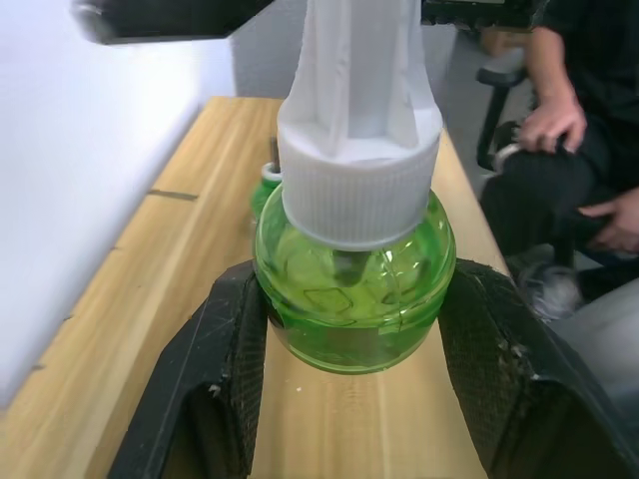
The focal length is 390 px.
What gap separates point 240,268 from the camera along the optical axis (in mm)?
84

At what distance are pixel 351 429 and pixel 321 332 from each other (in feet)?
0.449

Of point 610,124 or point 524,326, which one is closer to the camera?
point 524,326

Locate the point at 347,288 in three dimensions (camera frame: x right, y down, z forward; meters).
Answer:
(0.006, 0.009, 0.071)

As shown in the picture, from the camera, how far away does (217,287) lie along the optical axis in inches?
3.03

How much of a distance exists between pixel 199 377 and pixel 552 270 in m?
1.078

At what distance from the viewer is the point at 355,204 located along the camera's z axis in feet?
0.197

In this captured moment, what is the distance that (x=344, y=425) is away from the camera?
7.52 inches

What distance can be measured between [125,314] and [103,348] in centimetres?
2.4

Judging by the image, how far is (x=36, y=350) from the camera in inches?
8.57

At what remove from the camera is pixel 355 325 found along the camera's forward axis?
0.242 ft

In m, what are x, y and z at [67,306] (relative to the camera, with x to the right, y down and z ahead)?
(-0.154, 0.043, 0.242)

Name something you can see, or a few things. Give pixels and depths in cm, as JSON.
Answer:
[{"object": "seated person", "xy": [580, 120], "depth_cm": 81.5}]

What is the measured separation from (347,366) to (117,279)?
0.745 ft

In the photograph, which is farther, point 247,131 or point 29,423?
point 247,131

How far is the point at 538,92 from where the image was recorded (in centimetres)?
86.0

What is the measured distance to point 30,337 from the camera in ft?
0.703

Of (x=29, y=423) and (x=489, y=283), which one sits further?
(x=29, y=423)
